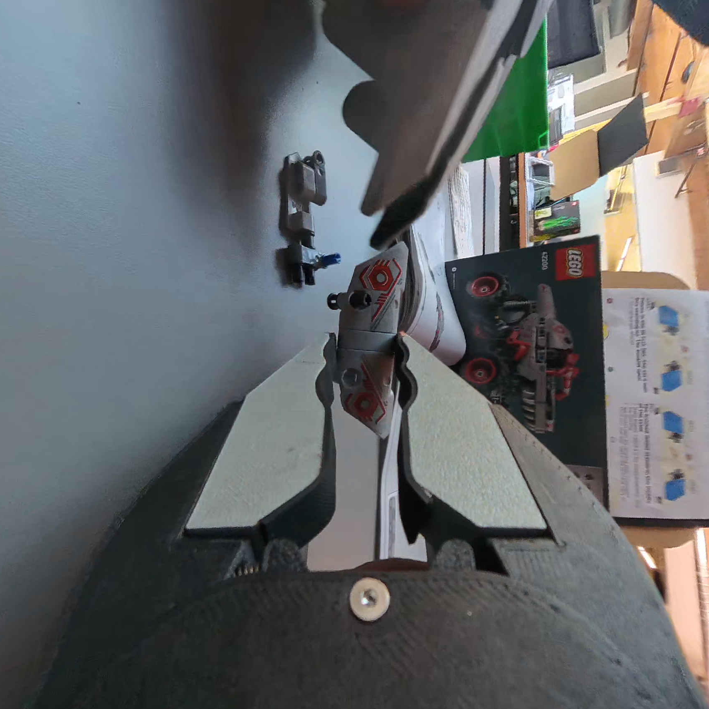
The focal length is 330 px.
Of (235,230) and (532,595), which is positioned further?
(235,230)

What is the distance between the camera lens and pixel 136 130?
0.105 metres

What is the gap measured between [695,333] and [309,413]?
1.793 ft

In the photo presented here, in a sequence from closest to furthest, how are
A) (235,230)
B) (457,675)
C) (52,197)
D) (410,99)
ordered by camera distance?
(457,675) < (52,197) < (410,99) < (235,230)

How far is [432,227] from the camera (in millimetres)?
328

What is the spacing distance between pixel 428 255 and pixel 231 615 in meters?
0.282

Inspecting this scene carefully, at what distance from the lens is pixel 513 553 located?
0.187ft

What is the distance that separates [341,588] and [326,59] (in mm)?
243

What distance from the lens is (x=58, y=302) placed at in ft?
0.282

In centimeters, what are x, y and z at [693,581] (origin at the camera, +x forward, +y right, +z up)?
(426.6, 467.9, -313.2)

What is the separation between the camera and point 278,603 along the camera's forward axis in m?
0.048

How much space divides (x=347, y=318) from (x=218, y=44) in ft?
0.365

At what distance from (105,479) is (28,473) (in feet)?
0.053

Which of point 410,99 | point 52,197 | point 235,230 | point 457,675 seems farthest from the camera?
point 235,230

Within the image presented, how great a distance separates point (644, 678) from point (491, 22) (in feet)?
0.513

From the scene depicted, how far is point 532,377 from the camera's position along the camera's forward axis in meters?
0.301

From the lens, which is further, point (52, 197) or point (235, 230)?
point (235, 230)

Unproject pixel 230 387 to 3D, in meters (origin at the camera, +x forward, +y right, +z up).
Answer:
(0.126, -0.045, -0.013)

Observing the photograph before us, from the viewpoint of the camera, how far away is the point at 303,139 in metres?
0.172

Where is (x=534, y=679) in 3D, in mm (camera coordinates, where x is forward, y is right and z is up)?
(40, 23, -41)

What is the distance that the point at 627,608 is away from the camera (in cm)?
4.9

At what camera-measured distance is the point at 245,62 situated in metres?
0.143
